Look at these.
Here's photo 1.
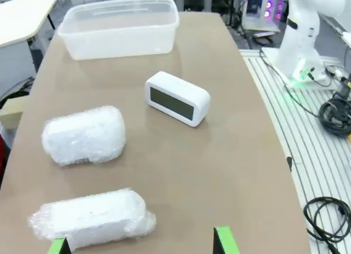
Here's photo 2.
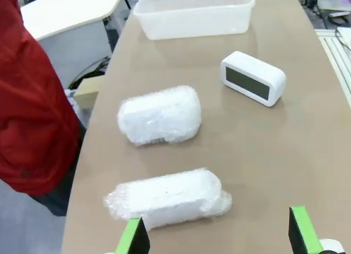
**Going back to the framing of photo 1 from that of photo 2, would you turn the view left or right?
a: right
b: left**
a: right

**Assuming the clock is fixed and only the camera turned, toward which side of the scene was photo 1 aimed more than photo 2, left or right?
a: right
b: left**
a: right

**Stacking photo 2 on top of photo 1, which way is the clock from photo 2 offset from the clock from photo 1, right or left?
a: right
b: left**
a: right

